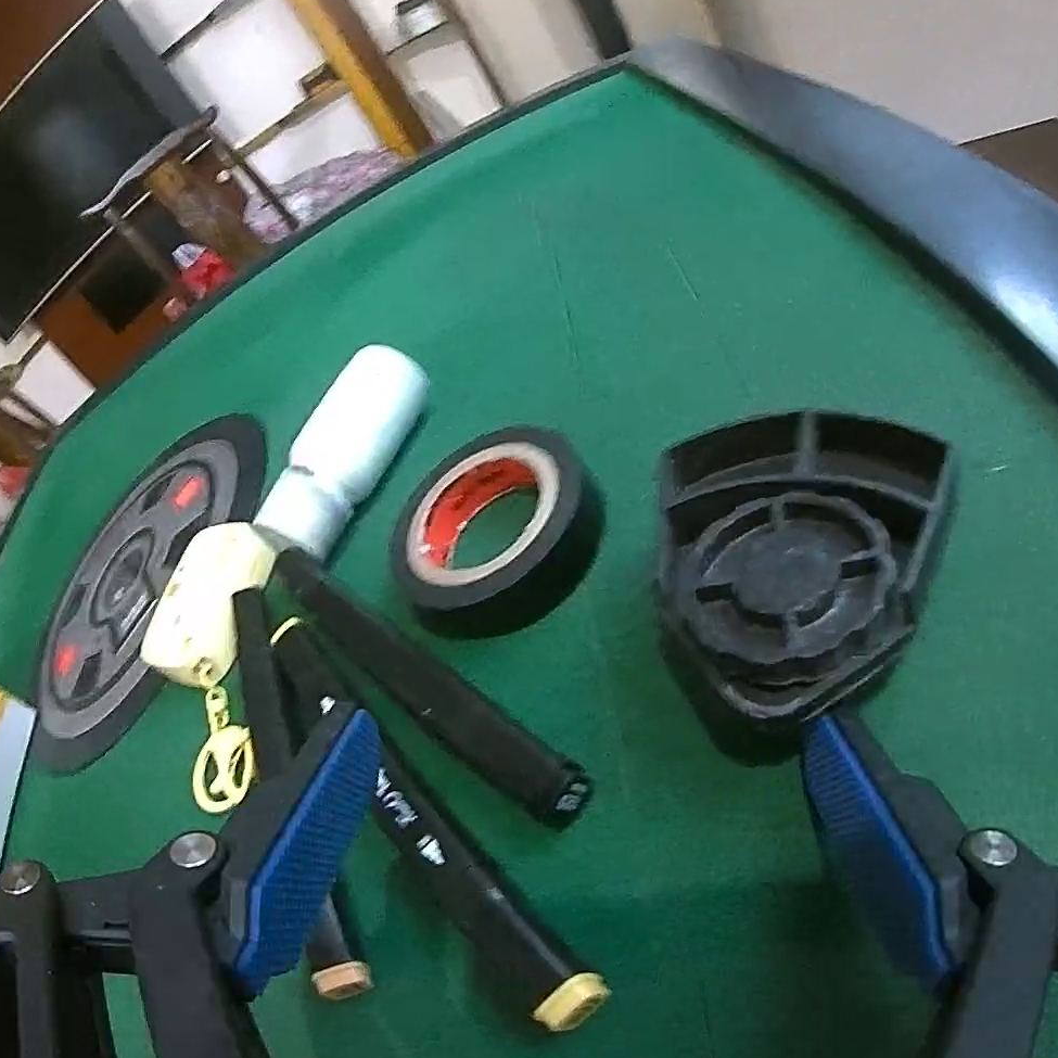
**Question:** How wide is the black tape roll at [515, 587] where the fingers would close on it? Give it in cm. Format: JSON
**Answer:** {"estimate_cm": 6}

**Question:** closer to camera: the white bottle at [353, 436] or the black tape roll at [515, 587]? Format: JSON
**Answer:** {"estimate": "black tape roll"}

